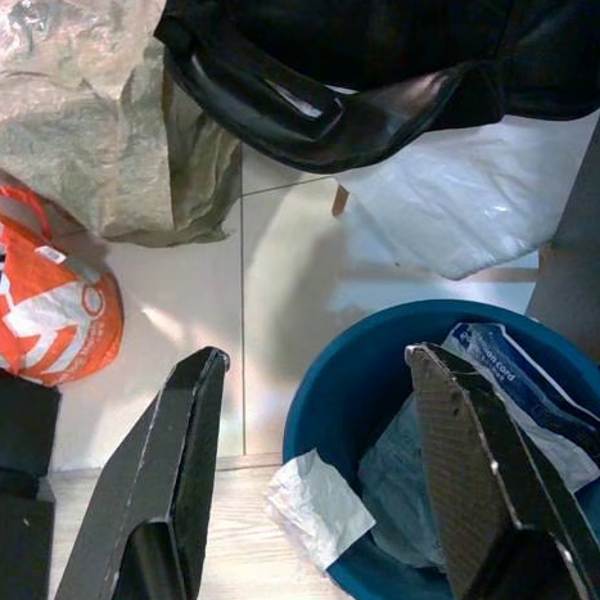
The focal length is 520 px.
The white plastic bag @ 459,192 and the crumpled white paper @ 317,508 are 14.4 inches apart.
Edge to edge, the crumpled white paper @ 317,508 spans 3.9 inches.
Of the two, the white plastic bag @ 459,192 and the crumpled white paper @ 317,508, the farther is the white plastic bag.
